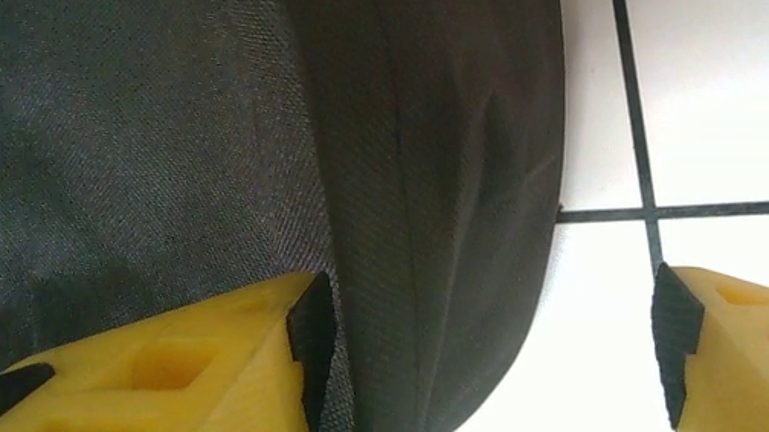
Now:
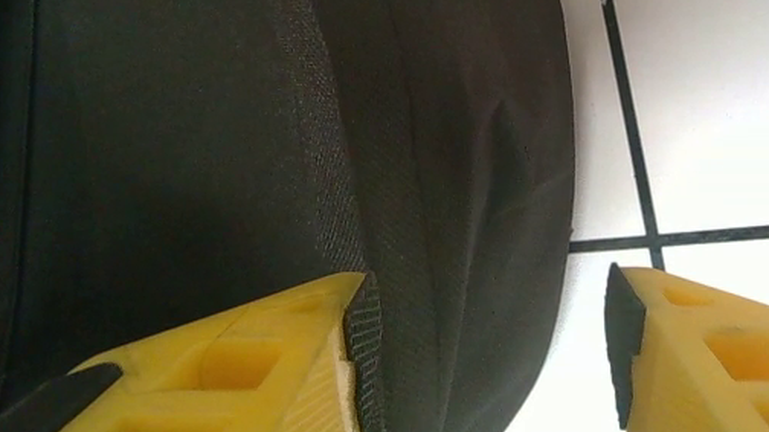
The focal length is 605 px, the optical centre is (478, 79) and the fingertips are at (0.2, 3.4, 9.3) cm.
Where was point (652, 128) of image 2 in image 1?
[653, 98]
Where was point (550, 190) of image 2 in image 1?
[540, 172]
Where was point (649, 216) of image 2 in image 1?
[646, 188]
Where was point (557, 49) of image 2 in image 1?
[551, 15]
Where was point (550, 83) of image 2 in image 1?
[543, 55]
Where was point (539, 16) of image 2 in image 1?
out of view
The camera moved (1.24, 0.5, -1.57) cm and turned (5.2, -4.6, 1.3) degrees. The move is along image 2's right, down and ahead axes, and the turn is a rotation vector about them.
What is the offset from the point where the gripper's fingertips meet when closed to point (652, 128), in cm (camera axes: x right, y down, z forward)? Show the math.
Same point in image 1: (653, 98)
Lens distortion: small
Without the rotation = (653, 98) rotated by (-5.2, 4.6, -1.3) degrees = (709, 150)
Disparity in x = 709 - 652 = 57 px
Pixels from centre = 709 - 478 = 231 px
Depth = (focal length × move right - pixels from centre × move ahead) / disparity = (605 × 1.24 - 231 × (-1.57)) / 57 = (750.2 - (-362.67)) / 57 = 1112.87 / 57 = 19.5 cm
Right of the camera = (x - centre x) × depth / focal length = (652 - 478) × 19.5 / 605 = 5.6 cm
Down from the camera = (y - centre y) × depth / focal length = (128 - 79) × 19.5 / 605 = 1.6 cm
Offset = (right, down, depth) - fingertips = (5.6, 1.6, 19.5) - (0.2, 3.4, 9.3) = (5.4, -1.8, 10.2) cm
Between the fingers? no
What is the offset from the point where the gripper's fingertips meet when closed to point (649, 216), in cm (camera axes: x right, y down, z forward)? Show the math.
Same point in image 1: (646, 188)
Lens distortion: small
Without the rotation = (646, 188) rotated by (-5.2, 4.6, -1.3) degrees = (707, 245)
Disparity in x = 707 - 649 = 58 px
Pixels from centre = 707 - 478 = 229 px
Depth = (focal length × move right - pixels from centre × move ahead) / disparity = (605 × 1.24 - 229 × (-1.57)) / 58 = (750.2 - (-359.53)) / 58 = 1109.73 / 58 = 19.1 cm
Right of the camera = (x - centre x) × depth / focal length = (649 - 478) × 19.1 / 605 = 5.4 cm
Down from the camera = (y - centre y) × depth / focal length = (216 - 79) × 19.1 / 605 = 4.3 cm
Offset = (right, down, depth) - fingertips = (5.4, 4.3, 19.1) - (0.2, 3.4, 9.3) = (5.2, 0.9, 9.8) cm
Between the fingers? no
